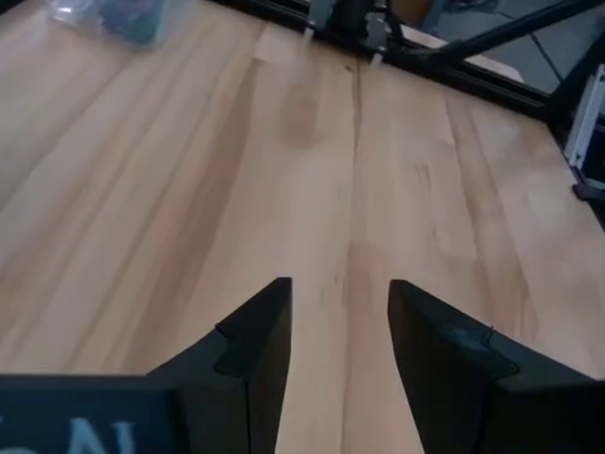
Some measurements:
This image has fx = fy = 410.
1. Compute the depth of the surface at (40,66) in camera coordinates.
38.6 cm.
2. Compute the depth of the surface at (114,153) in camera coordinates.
34.4 cm.
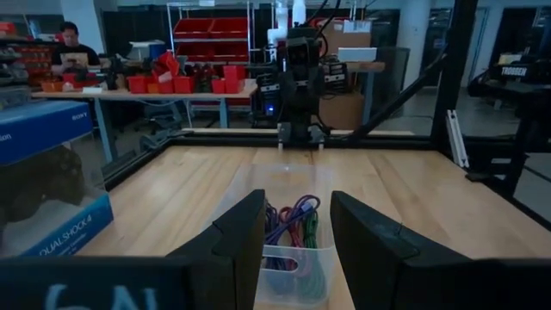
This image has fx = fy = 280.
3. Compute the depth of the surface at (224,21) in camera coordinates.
376.3 cm.
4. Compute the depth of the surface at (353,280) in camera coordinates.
8.5 cm.
